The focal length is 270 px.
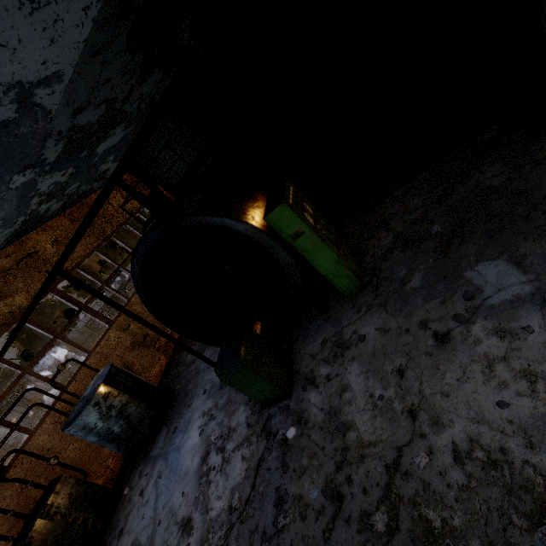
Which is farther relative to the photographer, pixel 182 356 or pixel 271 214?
pixel 182 356

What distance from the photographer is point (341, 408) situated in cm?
417

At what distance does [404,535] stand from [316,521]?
3.72 feet

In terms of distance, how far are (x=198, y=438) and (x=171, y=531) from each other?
5.29ft

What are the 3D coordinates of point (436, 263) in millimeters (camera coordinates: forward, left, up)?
(4582, -2742, 165)

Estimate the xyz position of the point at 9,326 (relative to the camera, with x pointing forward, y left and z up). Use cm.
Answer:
(837, 807, -163)

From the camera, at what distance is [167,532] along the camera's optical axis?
5.21 metres

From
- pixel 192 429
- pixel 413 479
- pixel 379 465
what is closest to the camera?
pixel 413 479

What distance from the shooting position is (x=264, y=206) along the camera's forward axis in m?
5.53

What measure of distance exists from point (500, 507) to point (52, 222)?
14.6m

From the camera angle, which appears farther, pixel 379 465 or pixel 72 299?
pixel 72 299

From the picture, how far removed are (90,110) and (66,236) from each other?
5853mm

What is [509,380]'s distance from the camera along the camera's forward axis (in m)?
2.92

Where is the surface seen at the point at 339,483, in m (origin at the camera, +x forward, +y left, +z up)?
(3.52, -0.86, -2.71)

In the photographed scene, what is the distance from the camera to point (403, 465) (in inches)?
124

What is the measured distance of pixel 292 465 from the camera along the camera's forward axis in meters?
4.18

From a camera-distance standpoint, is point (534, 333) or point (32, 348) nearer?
point (534, 333)

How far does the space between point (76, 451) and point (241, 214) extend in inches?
339

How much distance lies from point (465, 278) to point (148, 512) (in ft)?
25.9

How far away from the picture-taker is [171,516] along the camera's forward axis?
541 centimetres

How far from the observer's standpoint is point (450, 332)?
3.70 meters

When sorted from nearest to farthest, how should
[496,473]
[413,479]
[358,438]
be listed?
[496,473]
[413,479]
[358,438]

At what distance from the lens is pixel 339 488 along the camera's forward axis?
11.4ft
